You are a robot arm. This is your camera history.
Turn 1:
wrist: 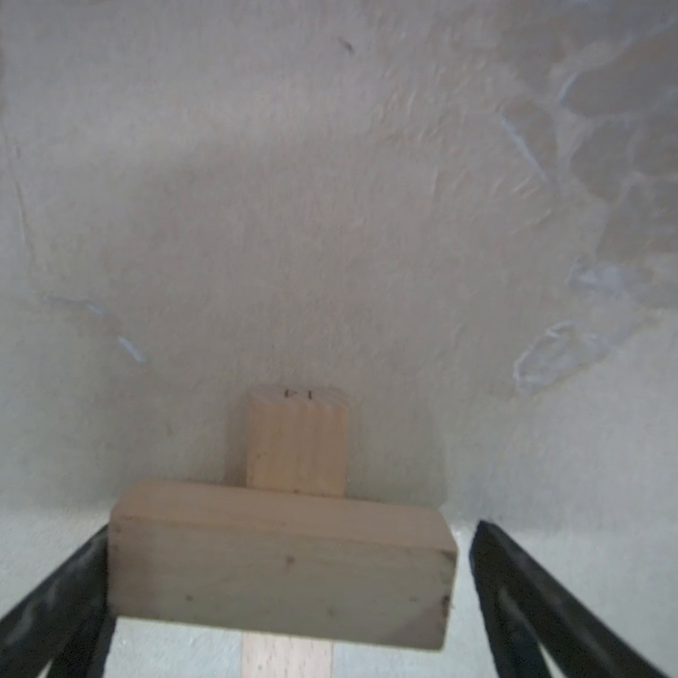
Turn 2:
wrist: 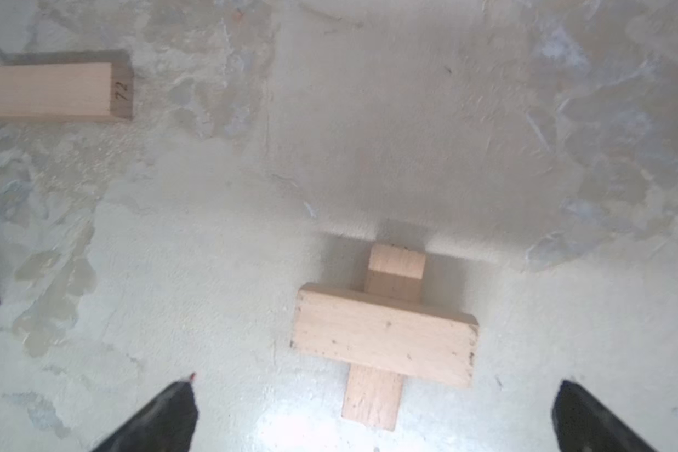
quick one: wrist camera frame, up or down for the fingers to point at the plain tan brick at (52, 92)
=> up
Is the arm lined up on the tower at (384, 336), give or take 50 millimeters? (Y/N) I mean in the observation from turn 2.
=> Y
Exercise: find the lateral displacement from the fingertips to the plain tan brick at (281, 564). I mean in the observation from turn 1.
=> left: 3 millimeters
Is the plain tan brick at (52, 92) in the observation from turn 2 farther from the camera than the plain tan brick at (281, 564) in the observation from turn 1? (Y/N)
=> Y
